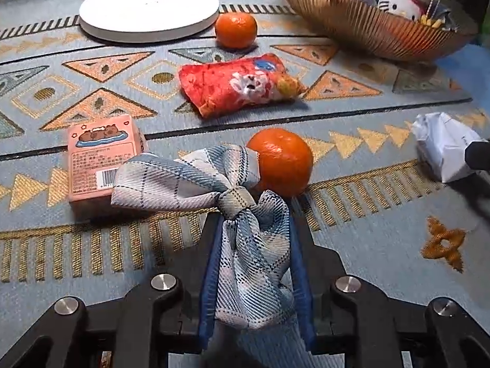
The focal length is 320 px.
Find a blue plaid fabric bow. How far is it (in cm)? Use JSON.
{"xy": [212, 178], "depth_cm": 12.1}
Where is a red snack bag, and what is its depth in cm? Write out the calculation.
Pixel: (224, 88)
Opposite edges: (185, 93), (287, 73)
Span in pixels = sqrt((287 - 185)^2 + (93 - 73)^2) = 104 px
Actual span ≈ 7.7 cm
Depth = focal length * actual span / span in pixels = 320 * 7.7 / 104 = 23.7 cm
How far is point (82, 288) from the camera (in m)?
0.126
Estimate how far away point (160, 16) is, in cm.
29.6
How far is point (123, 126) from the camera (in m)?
0.177
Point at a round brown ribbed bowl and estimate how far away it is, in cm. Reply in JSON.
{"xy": [355, 24], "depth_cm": 26.8}
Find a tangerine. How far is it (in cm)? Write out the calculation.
Pixel: (235, 29)
Opposite edges: (215, 30), (257, 30)
Span in pixels = 257 - 215 = 42 px
Actual span ≈ 3.9 cm
Depth = focal length * actual span / span in pixels = 320 * 3.9 / 42 = 29.7 cm
